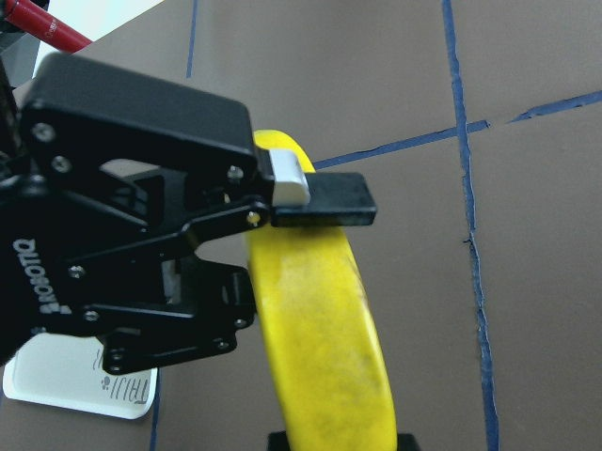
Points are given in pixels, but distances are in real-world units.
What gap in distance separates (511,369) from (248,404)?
0.272 metres

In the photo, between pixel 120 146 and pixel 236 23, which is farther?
pixel 236 23

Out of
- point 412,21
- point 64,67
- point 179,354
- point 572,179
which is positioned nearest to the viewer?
point 64,67

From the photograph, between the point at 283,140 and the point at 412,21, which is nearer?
the point at 283,140

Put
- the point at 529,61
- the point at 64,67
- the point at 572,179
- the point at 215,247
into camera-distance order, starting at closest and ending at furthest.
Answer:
the point at 64,67
the point at 572,179
the point at 529,61
the point at 215,247

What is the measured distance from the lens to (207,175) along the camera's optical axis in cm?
14.3

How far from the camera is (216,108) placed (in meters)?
0.148

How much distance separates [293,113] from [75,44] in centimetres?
79.5

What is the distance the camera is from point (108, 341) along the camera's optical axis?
18.2 cm

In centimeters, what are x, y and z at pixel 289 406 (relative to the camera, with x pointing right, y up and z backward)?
(-0.4, -5.8, -13.7)

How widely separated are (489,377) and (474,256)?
10.3 centimetres

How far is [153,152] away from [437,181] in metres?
0.342

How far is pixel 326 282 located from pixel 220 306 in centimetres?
5.7

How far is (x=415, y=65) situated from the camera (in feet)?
1.547

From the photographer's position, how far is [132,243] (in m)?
0.150

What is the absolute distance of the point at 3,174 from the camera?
0.137 metres

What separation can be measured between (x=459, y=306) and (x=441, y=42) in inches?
10.89

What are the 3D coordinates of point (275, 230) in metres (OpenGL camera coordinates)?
(-0.010, -0.003, -0.165)

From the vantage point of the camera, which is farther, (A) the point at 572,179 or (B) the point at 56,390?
(B) the point at 56,390

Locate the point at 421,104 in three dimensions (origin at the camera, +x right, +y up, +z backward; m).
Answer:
(0.125, 0.125, -0.455)

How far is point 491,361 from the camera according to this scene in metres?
0.361

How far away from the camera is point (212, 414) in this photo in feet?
1.643

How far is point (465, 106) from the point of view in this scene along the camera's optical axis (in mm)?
429
